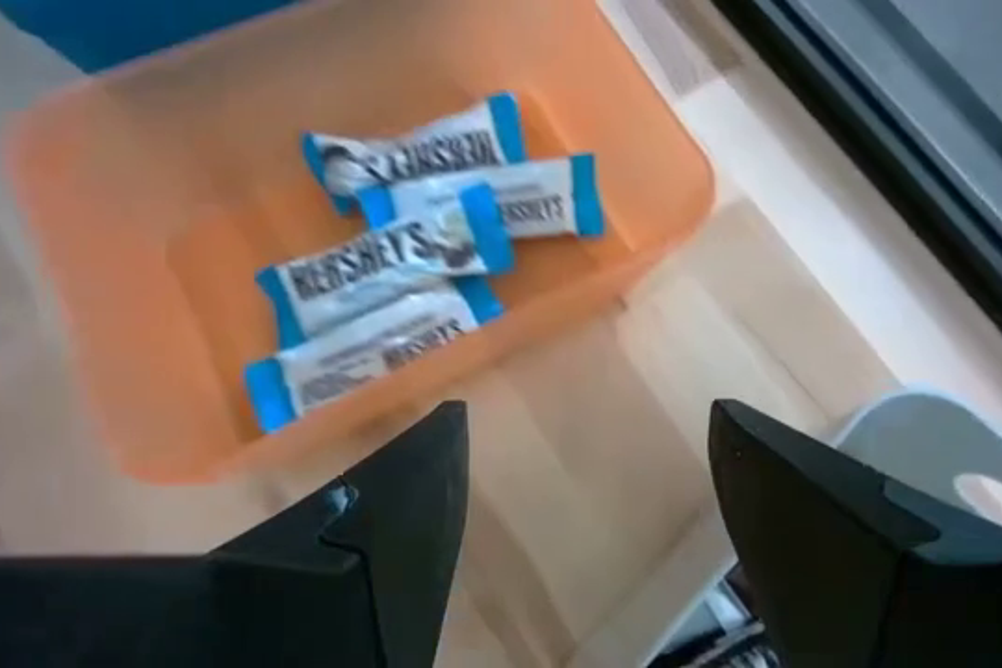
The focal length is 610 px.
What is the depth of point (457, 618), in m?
0.204
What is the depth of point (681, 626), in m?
0.203
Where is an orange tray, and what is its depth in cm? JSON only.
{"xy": [173, 201], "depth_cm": 23.1}
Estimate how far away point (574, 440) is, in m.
0.225
